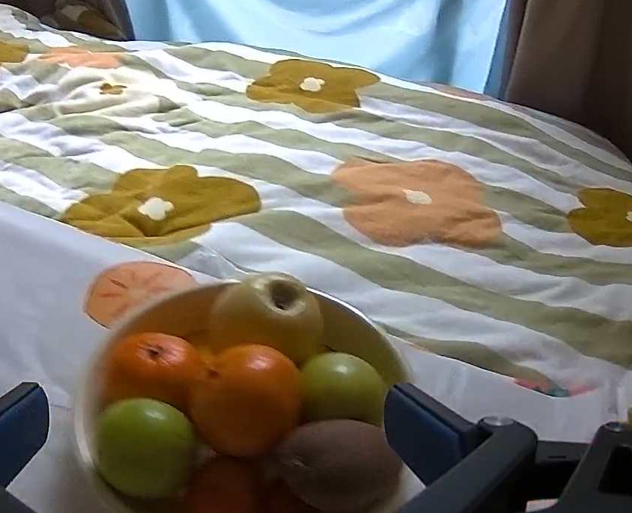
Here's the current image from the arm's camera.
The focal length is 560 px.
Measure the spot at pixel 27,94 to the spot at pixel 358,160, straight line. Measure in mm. 769 mm.
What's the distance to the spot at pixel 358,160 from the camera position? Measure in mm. 976 mm.
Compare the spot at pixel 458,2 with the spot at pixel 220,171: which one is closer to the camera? The spot at pixel 220,171.
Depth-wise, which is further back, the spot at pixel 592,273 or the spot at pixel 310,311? The spot at pixel 592,273.
